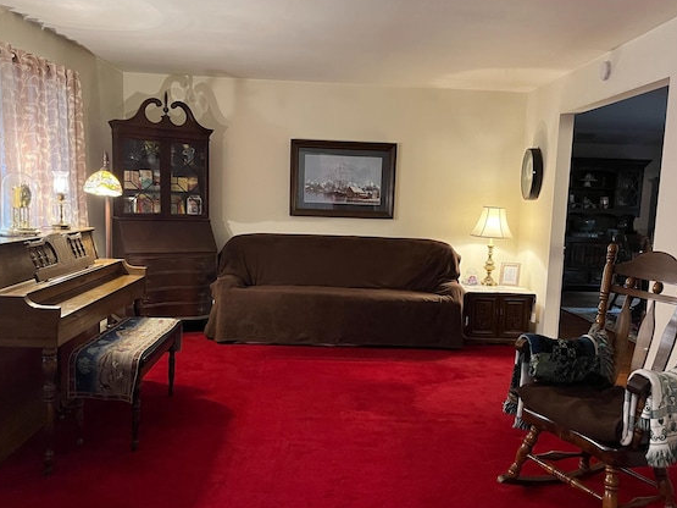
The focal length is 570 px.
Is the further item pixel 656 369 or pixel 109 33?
pixel 109 33

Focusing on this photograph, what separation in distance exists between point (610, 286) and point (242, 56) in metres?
3.20

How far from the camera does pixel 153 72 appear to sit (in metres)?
5.22

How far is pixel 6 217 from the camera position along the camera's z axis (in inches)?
136

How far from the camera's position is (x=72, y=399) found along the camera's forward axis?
293 centimetres

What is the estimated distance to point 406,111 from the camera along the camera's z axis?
542cm

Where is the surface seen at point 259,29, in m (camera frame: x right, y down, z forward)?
(-0.51, -1.45, 3.72)

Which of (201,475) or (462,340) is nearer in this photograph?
(201,475)

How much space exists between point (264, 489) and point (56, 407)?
1.10 metres

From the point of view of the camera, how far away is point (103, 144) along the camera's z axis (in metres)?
4.97

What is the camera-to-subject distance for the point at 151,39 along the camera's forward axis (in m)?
4.07

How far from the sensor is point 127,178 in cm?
494

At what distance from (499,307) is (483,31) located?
2365 millimetres

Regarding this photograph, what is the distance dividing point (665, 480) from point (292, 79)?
14.2 feet

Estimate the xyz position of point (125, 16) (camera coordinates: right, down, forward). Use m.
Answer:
(-1.30, -1.45, 3.55)

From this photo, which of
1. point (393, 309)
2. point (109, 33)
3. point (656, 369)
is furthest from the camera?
point (393, 309)

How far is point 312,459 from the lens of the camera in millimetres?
2726

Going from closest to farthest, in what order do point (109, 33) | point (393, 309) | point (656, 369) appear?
point (656, 369) < point (109, 33) < point (393, 309)

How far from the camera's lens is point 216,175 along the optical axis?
5424mm

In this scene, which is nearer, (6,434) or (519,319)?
(6,434)

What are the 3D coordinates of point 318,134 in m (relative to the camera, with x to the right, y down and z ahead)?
(-0.18, -1.13, 5.43)

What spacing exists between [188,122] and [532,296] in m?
3.36

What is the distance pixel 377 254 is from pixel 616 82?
8.01ft
